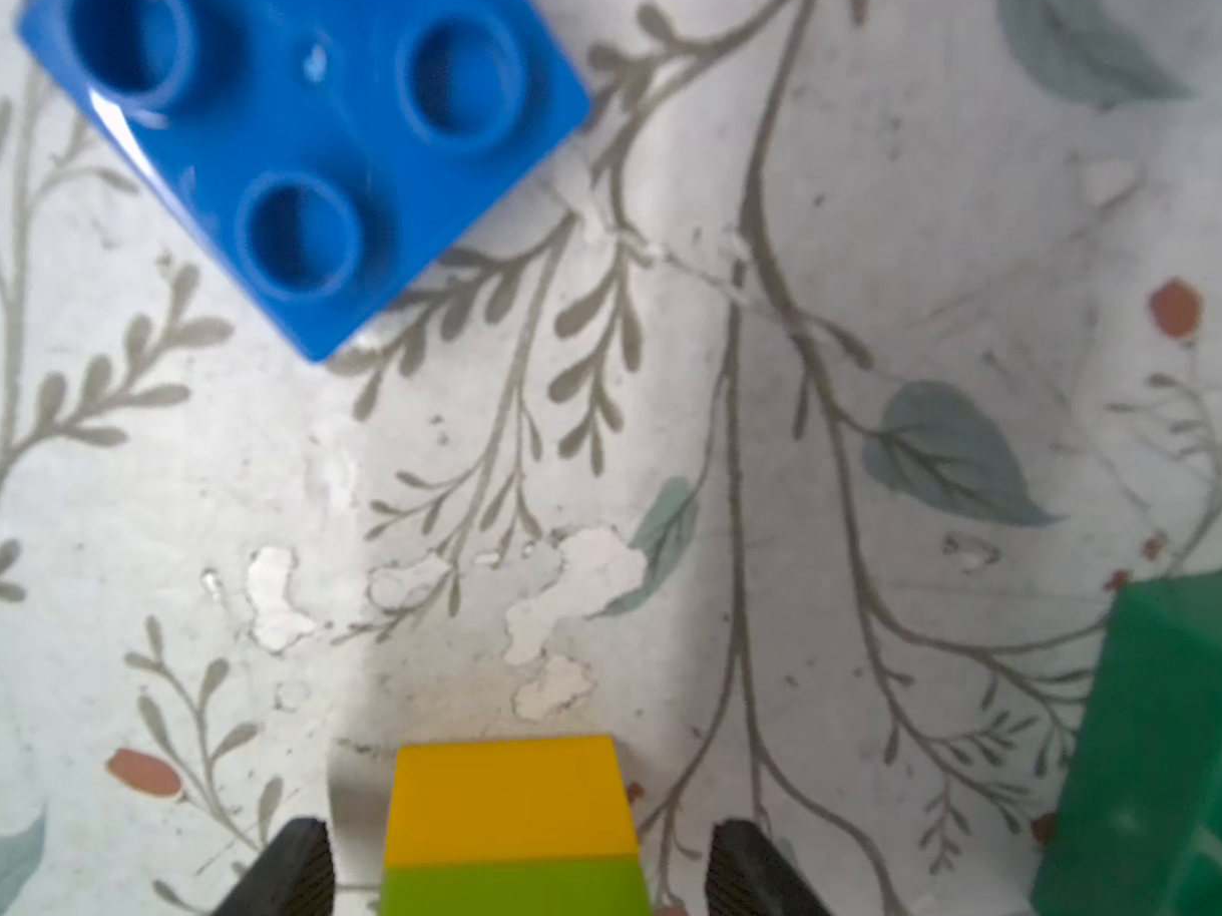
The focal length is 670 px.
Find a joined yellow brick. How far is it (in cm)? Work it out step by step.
Pixel: (511, 795)
Edges: (390, 806), (628, 796)
Size in pixels = √((628 − 390)² + (806 − 796)²) = 238 px
Actual size ≈ 3.2 cm
Distance = focal length × actual size ÷ size in pixels = 670 × 3.2 ÷ 238 = 9.0 cm
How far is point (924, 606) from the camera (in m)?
0.097
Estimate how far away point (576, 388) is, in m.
0.082
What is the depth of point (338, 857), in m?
0.107
